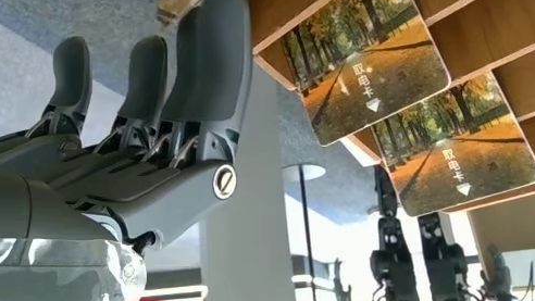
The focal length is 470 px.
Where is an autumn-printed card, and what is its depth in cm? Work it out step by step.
Pixel: (362, 51)
Endpoints: (296, 82), (423, 21)
Size in pixels = √((423 - 296)² + (82 - 21)²) = 141 px
Physical size ≈ 4.9 cm
Depth = focal length × physical size / size in pixels = 470 × 4.9 / 141 = 16.3 cm
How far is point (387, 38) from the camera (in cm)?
15.2
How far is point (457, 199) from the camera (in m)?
0.168
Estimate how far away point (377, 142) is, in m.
0.186
